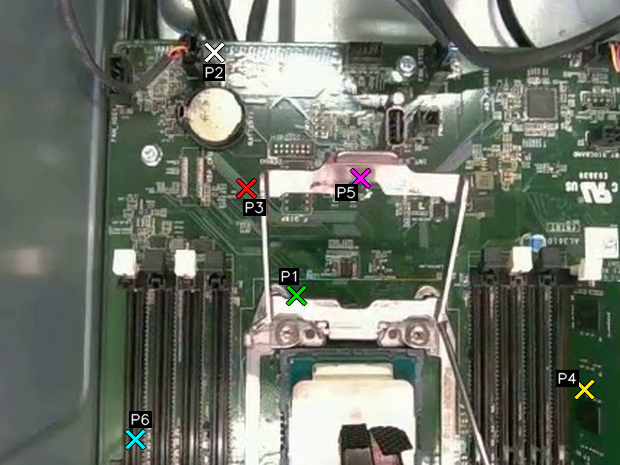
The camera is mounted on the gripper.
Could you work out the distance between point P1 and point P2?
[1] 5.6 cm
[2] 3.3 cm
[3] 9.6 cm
[3] 9.6 cm
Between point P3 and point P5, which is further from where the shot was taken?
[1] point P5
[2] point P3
[2] point P3
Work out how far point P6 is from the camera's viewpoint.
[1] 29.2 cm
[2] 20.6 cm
[2] 20.6 cm
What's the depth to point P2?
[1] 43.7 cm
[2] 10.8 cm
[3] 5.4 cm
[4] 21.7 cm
[4] 21.7 cm
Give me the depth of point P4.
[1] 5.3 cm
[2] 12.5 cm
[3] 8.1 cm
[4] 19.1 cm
[4] 19.1 cm
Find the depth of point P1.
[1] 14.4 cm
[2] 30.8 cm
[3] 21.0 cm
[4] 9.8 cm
[3] 21.0 cm
